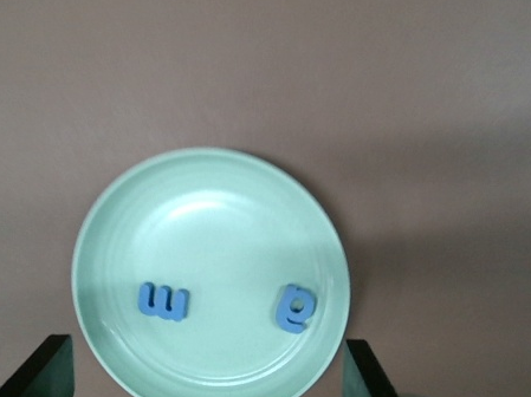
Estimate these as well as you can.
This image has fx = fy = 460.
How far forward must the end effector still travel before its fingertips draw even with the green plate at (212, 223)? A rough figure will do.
178 mm
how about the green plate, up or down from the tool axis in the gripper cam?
up
